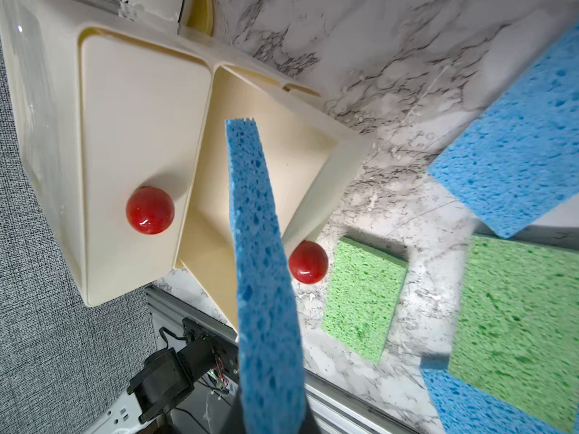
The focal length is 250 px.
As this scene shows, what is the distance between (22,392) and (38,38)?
742 millimetres

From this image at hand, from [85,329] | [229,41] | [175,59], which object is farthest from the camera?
[85,329]

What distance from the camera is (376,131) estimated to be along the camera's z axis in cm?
24.9

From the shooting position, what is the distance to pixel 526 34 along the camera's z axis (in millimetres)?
181

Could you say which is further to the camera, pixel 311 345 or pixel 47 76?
pixel 311 345

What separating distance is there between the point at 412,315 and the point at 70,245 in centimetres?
31.6

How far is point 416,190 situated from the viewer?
0.239 meters

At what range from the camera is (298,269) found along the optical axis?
0.185 m

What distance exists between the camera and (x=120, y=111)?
0.125 metres

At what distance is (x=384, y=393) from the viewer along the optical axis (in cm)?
30.3

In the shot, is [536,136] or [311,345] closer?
[536,136]

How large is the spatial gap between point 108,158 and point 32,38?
0.086 metres

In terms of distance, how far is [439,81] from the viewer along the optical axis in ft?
0.698

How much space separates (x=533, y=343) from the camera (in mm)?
193

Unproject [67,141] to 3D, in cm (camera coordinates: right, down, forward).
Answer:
(-12.7, -4.0, 12.9)

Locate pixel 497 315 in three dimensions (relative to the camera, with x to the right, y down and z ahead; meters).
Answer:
(0.159, 0.071, 0.205)

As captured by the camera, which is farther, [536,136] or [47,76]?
[536,136]

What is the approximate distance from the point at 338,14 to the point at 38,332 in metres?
0.805

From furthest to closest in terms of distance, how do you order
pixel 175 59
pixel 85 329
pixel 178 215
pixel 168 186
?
pixel 85 329 > pixel 178 215 > pixel 168 186 > pixel 175 59

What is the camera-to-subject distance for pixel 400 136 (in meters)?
0.237

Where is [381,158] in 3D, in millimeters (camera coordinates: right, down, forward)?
(90, -55, 251)

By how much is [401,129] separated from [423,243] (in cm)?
10.2

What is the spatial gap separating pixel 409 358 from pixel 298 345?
0.270m
